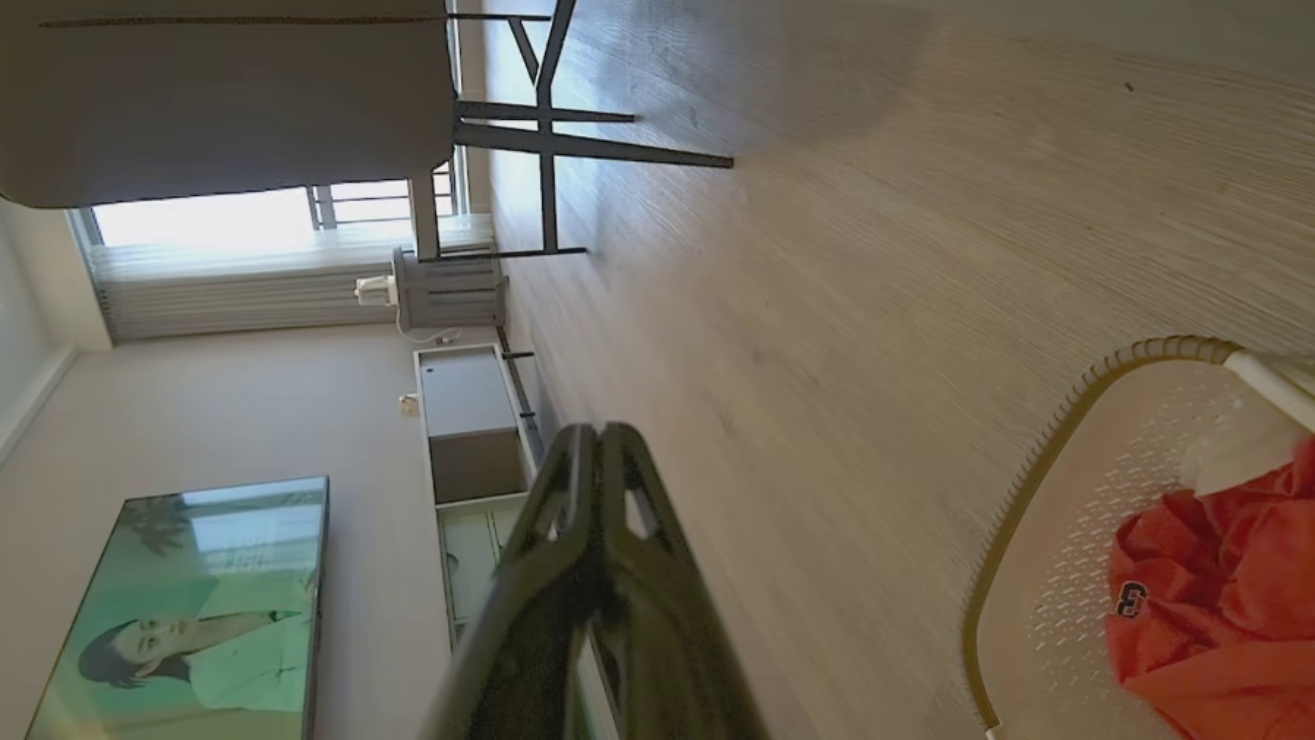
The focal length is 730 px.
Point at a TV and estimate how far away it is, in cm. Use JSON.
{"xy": [174, 711], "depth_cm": 208.6}
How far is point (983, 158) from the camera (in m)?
0.619
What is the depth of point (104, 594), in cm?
245.1
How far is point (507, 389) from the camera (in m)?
2.972
